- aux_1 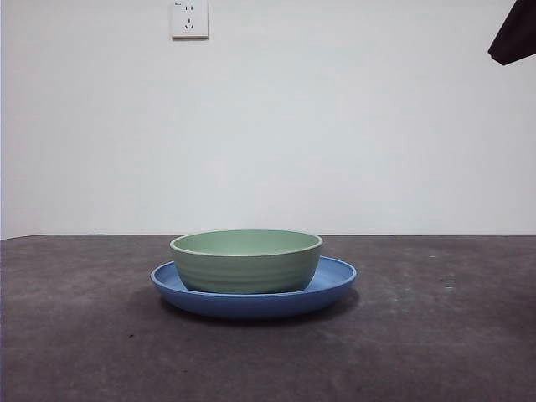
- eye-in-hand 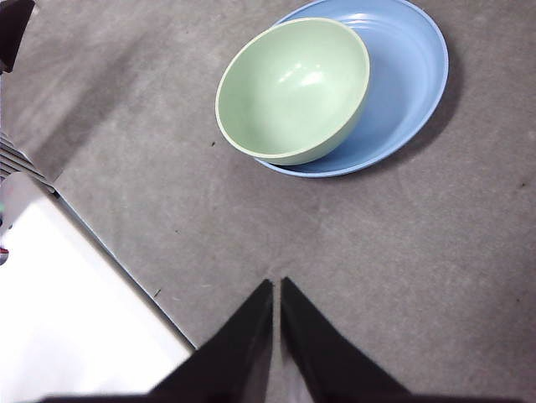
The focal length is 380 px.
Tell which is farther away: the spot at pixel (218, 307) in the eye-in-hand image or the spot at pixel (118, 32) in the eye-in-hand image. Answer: The spot at pixel (118, 32) in the eye-in-hand image.
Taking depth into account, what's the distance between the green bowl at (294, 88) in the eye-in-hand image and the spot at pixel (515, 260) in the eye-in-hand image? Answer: Approx. 9.4 inches.
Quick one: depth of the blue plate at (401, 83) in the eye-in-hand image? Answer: Approx. 13.1 inches.
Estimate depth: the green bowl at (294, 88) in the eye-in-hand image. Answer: Approx. 14.7 inches.
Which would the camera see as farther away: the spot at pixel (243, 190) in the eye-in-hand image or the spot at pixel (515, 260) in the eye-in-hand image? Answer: The spot at pixel (243, 190) in the eye-in-hand image.
